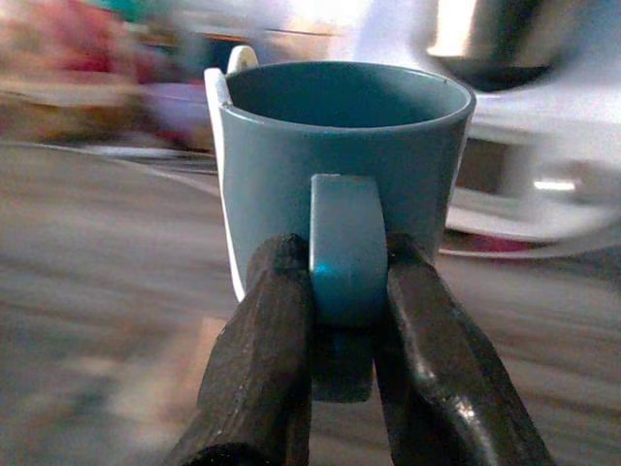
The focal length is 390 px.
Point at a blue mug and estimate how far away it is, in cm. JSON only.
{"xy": [340, 152], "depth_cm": 8.8}
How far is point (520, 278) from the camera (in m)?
0.29
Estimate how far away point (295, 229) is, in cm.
9.9
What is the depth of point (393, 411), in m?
0.07
